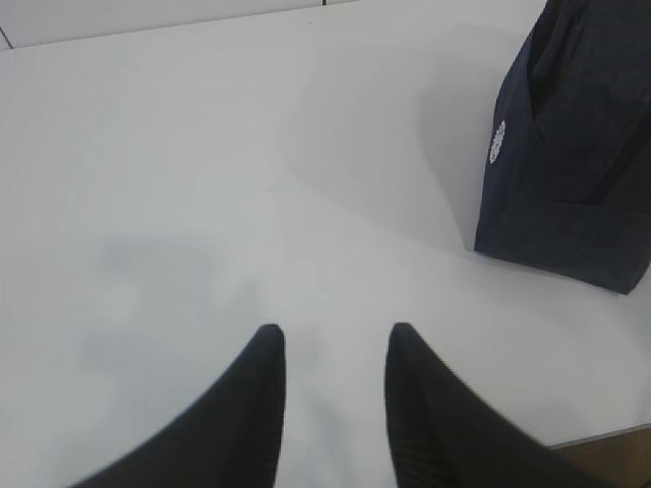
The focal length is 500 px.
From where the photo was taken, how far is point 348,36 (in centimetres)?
61.4

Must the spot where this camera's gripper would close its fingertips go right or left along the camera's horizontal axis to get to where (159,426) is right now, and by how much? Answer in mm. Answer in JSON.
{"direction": "left", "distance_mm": 117}

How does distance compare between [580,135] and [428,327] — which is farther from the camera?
[428,327]

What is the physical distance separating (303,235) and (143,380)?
0.170 metres

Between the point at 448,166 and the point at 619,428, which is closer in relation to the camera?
the point at 619,428

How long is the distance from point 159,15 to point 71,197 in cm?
28.7

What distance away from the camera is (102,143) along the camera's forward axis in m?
0.521

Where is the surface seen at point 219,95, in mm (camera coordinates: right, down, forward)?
(-118, -147, 559)

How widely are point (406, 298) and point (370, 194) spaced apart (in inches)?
4.38

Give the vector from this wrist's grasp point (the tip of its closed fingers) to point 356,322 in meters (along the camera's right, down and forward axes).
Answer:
(0.022, 0.042, 0.267)

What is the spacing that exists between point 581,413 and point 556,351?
44 millimetres

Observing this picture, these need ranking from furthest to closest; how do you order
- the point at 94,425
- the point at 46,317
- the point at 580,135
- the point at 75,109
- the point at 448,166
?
the point at 75,109
the point at 448,166
the point at 46,317
the point at 94,425
the point at 580,135

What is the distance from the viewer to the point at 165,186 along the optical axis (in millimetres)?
481

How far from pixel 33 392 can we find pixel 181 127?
0.935 feet

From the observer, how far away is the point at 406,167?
0.483 metres

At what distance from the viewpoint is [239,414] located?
80 millimetres

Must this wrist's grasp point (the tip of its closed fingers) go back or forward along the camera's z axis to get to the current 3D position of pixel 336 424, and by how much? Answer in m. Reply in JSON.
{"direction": "forward", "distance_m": 0.223}

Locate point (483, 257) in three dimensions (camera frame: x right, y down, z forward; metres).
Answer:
(0.132, 0.025, 0.417)

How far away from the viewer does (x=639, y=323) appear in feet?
1.237

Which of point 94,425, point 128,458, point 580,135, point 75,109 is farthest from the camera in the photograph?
point 75,109

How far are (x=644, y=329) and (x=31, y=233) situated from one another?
0.512 meters

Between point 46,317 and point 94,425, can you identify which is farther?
point 46,317

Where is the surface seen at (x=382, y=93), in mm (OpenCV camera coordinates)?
(63, -147, 549)

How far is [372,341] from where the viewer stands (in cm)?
37.8

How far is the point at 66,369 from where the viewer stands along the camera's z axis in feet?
1.234

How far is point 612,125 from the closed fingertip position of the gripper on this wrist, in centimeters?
25.4

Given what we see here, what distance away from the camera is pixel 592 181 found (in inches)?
12.64
